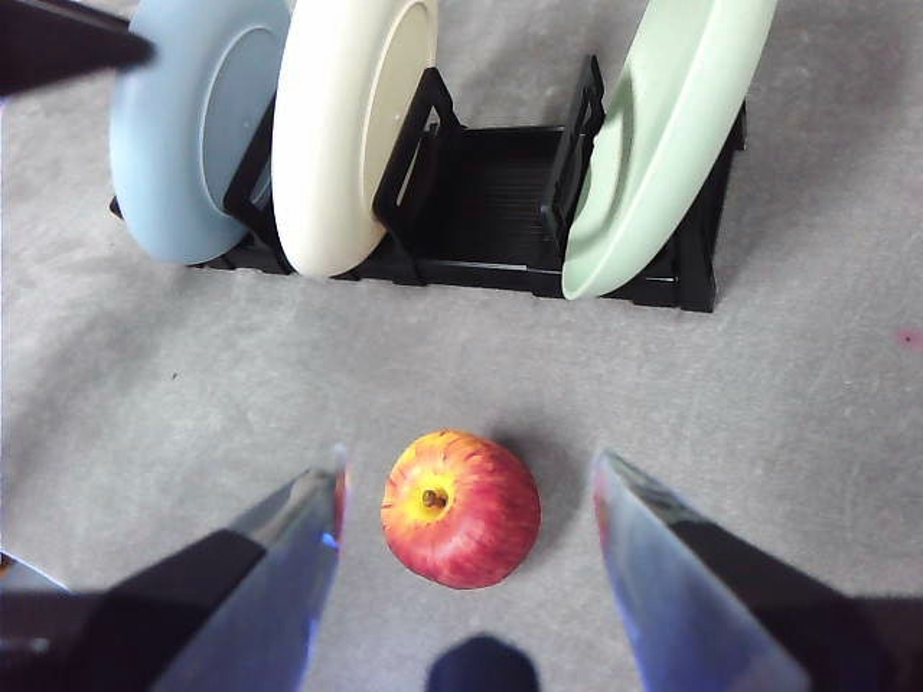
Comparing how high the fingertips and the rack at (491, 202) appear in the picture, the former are lower.
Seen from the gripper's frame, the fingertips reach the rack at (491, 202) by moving 0.5 in to the right, 0.2 in up and 12.3 in forward.
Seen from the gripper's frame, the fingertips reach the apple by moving 0.2 in to the left, 3.6 in down and 4.6 in forward.
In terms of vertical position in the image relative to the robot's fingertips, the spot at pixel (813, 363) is further up.
